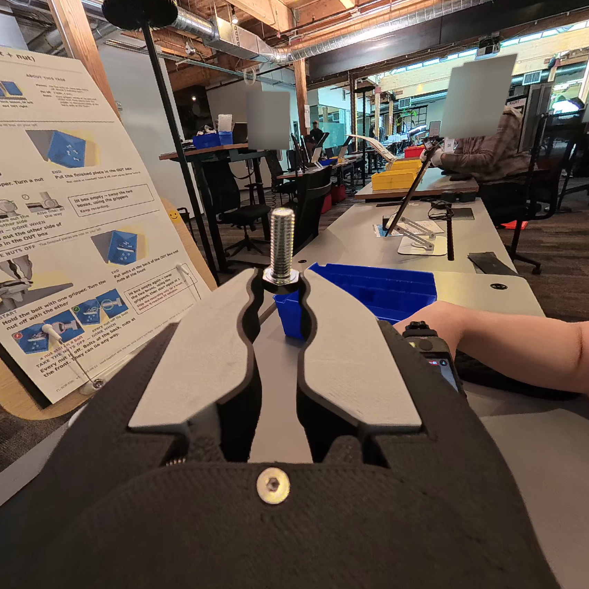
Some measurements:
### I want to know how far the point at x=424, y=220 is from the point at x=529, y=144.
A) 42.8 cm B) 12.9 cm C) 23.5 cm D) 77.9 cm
D

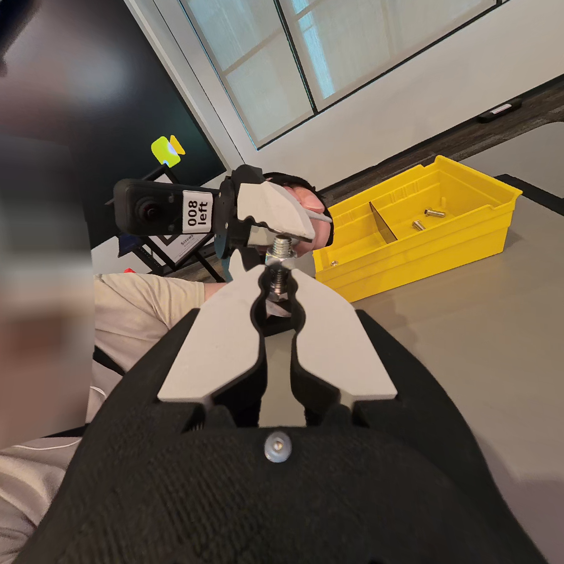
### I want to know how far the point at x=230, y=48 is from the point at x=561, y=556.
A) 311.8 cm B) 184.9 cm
A

